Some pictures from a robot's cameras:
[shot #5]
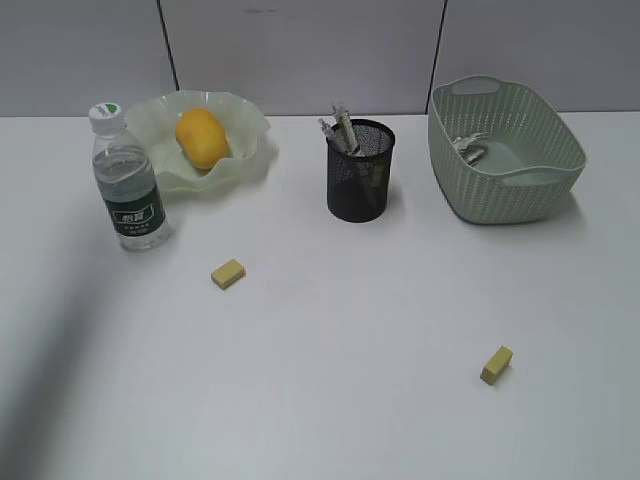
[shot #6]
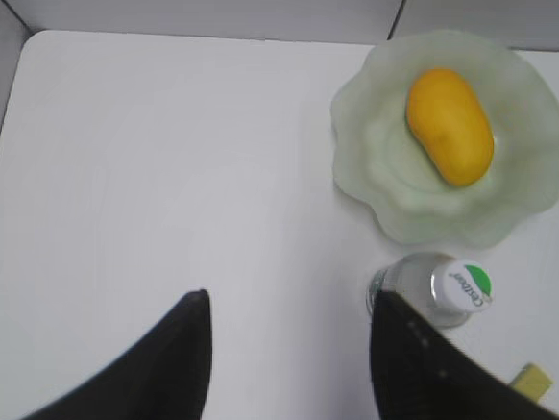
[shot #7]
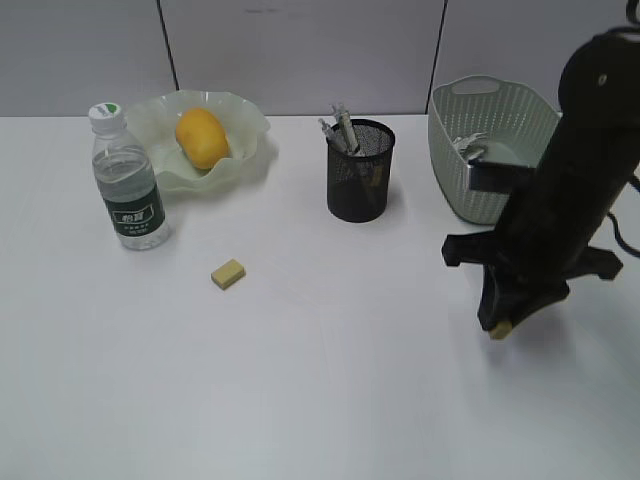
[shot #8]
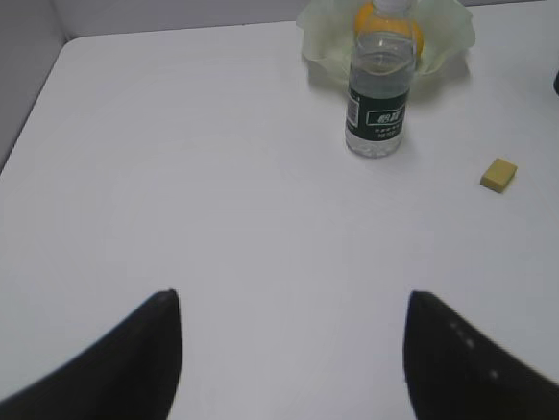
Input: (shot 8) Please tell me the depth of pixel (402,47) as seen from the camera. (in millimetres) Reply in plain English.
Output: Close to 410 millimeters.
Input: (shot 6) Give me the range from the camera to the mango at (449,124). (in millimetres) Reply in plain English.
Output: About 430 millimeters from the camera.
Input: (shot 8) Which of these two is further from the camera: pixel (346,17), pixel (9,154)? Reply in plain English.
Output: That would be pixel (346,17).
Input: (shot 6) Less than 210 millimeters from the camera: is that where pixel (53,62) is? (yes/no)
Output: no
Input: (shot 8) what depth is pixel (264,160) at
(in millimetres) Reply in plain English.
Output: The depth is 501 millimeters.
